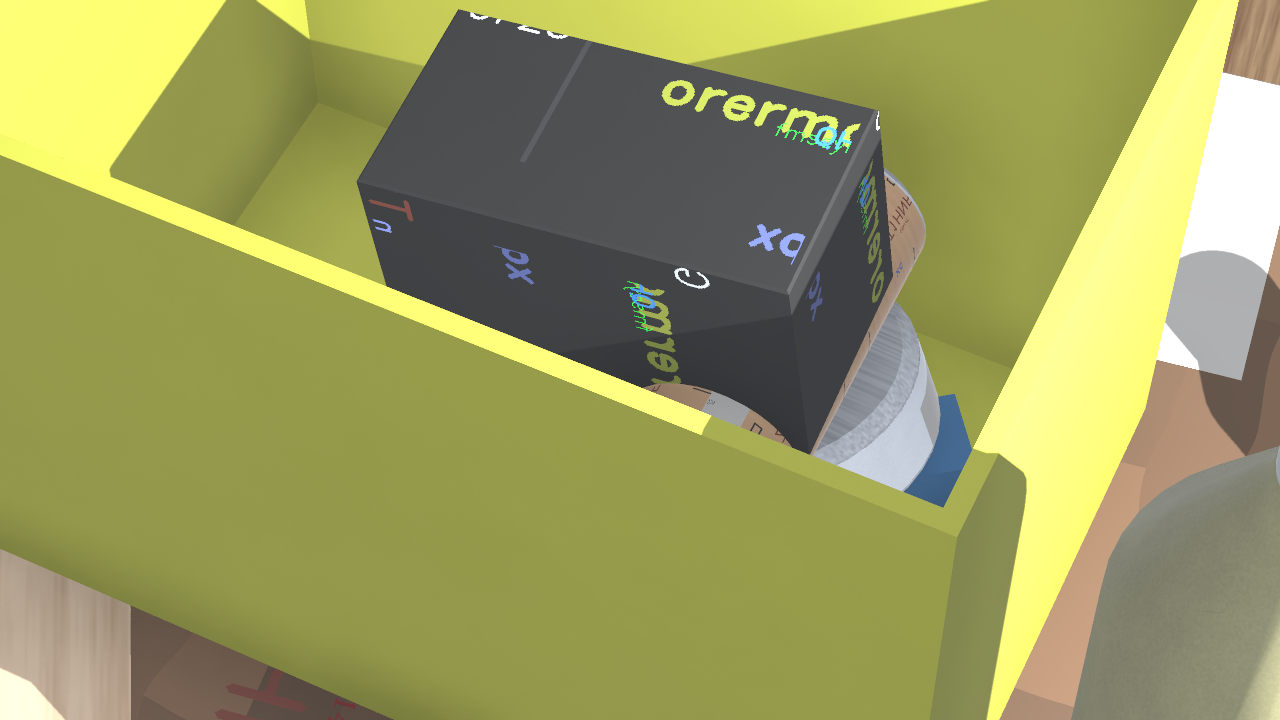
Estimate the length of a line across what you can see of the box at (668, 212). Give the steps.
Actual size ≈ 14.6 cm
Edges: (401, 106), (882, 297)
Size in the image = √((882 - 401)² + (297 - 106)²) = 518 px
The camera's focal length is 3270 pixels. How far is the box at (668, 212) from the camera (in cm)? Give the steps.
Depth = focal length · actual size / size in the image = 3270 · 14.6 / 518 = 92.2 cm
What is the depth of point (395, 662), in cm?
93.8
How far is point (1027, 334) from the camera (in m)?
1.02
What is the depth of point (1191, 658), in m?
0.69
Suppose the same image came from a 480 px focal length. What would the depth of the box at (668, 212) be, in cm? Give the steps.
Depth = focal length · actual size / size in the image = 480 · 14.6 / 518 = 13.5 cm
